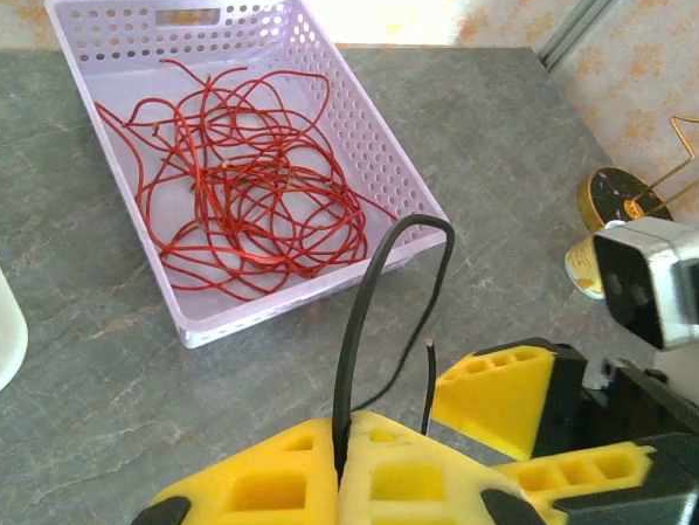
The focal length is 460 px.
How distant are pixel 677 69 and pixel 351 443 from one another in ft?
2.703

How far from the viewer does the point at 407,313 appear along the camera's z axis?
46.3 cm

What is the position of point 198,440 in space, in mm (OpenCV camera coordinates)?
(-116, 136, 347)

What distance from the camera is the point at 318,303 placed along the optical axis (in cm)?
43.5

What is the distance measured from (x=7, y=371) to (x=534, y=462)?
0.846 feet

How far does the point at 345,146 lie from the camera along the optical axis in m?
0.512

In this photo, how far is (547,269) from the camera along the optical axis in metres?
0.560

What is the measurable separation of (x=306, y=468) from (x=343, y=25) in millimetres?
642

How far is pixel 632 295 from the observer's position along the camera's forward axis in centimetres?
17.5

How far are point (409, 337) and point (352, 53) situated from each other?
0.404m

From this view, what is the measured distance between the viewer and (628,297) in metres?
0.179

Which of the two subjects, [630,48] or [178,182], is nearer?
[178,182]

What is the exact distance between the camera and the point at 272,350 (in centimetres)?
40.0

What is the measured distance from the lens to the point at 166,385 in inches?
14.07

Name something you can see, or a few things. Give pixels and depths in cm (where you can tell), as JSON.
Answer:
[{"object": "thin black cable", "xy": [354, 338]}, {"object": "lilac perforated plastic basket", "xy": [295, 291], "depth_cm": 34.1}]

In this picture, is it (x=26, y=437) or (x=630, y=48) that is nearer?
(x=26, y=437)

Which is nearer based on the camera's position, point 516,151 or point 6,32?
point 6,32

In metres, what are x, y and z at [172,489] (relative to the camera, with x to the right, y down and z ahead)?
(-0.025, 0.032, 0.064)
